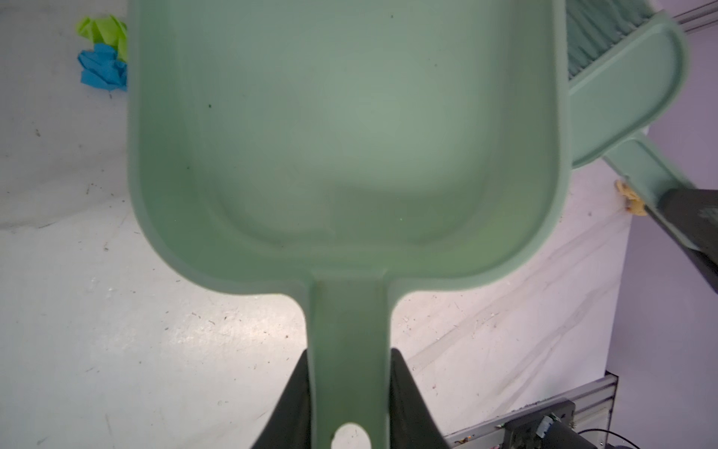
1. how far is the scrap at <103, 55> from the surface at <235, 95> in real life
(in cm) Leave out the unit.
10.5
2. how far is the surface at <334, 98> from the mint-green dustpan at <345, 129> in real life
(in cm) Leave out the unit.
1.2
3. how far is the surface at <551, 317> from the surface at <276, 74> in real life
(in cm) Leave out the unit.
51.0
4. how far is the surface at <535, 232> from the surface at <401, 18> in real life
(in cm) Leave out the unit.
8.6
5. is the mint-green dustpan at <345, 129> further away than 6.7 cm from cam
Yes.
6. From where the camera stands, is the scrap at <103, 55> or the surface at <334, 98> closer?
surface at <334, 98>
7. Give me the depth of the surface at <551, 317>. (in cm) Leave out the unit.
40.8
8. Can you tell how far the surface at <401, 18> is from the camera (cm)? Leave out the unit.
9.6
